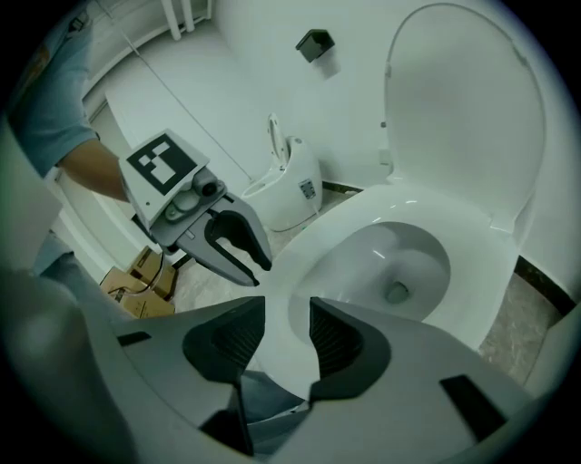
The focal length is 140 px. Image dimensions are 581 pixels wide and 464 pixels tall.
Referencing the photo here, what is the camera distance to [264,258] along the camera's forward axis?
16.6cm

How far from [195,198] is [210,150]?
1648 millimetres

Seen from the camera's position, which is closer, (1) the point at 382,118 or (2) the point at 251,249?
(2) the point at 251,249

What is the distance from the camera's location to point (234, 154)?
1401mm

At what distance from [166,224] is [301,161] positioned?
35.61 inches

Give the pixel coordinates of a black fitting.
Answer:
[314, 43]

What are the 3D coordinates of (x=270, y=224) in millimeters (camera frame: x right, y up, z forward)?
(-164, 52, 1121)

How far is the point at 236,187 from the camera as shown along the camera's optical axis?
1575mm

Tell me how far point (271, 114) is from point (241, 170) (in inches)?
34.22

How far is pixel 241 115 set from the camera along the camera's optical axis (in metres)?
1.219

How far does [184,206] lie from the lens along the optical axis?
11.7 centimetres

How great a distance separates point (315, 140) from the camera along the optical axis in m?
1.047

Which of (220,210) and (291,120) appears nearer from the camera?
(220,210)

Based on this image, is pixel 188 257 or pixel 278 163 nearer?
pixel 278 163

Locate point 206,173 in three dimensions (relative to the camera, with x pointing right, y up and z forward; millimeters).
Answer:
(-89, 61, 127)

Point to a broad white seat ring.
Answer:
(336, 250)

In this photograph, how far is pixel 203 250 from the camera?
0.123 metres

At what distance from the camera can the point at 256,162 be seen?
152.5 cm

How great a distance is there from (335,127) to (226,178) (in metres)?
1.280
